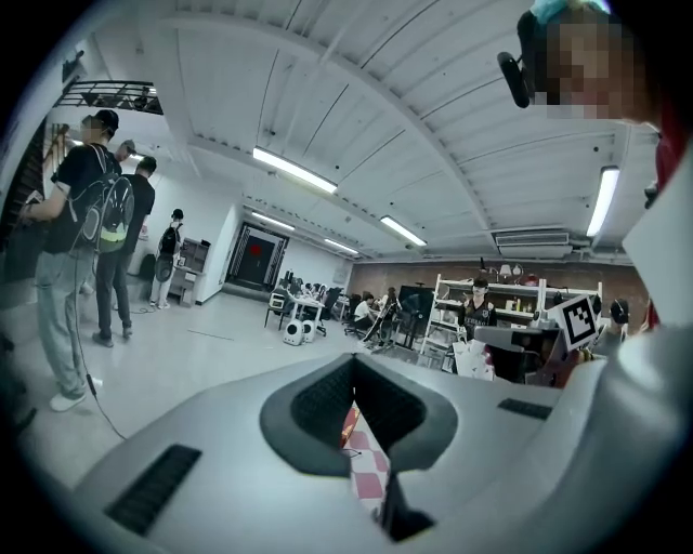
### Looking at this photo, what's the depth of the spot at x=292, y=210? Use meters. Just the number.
4.08

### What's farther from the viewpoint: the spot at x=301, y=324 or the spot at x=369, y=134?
spot at x=301, y=324

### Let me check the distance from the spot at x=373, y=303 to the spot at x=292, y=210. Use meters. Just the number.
3.37

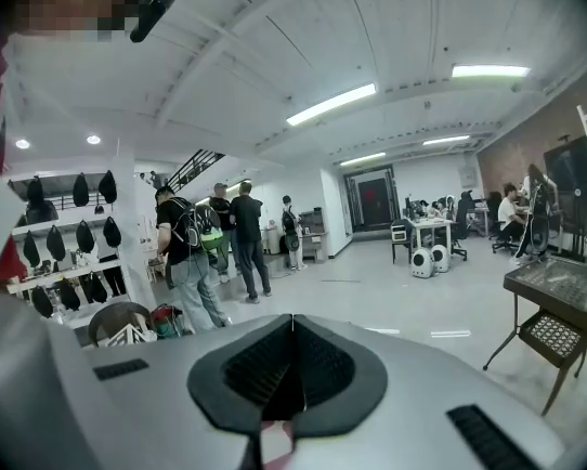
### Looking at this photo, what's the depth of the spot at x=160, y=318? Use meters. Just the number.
1.29

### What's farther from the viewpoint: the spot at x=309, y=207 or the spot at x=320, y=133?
spot at x=309, y=207

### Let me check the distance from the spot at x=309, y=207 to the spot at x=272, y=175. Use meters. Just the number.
1.49

